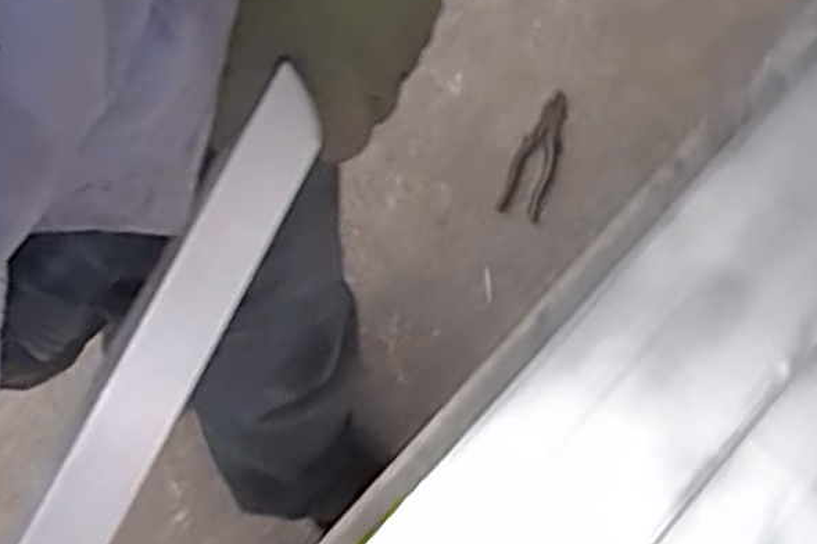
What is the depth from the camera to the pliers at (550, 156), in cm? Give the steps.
Opposite edges: (567, 97), (525, 215)
Actual size across the line of sight: about 17.0 cm
Apparent size = sqrt((567 - 525)^2 + (215 - 97)^2) = 125 px
Focal length: about 1010 px
Distance = focal length * actual size / apparent size = 1010 * 17.0 / 125 = 137.4 cm
